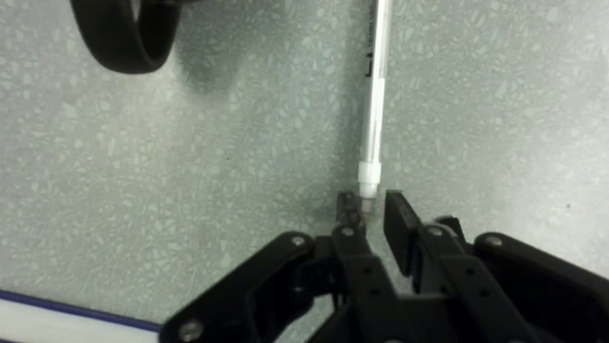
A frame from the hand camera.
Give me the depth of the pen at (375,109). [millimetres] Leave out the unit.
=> 171
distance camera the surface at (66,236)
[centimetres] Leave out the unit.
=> 18.3
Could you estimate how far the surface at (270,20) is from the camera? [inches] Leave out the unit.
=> 6.6
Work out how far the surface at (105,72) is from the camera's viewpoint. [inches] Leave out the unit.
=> 6.8
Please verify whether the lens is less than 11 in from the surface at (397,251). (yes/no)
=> yes
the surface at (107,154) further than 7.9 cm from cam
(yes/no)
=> yes
